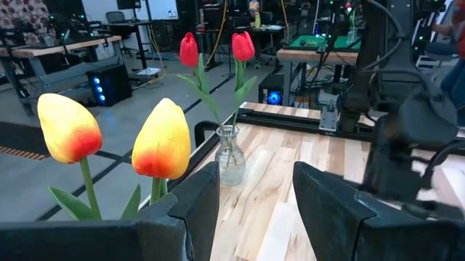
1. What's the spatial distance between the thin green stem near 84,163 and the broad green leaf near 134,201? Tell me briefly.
Around 42 millimetres, point to point.
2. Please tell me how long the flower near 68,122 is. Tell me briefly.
Around 42 millimetres, longest side.
